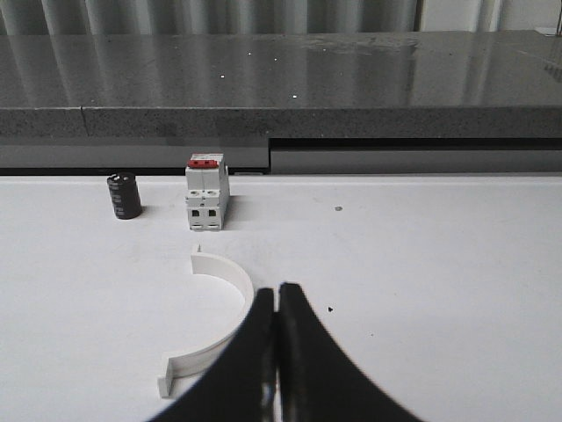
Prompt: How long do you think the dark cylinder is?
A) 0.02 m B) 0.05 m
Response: B

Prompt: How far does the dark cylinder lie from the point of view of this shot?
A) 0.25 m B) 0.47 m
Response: B

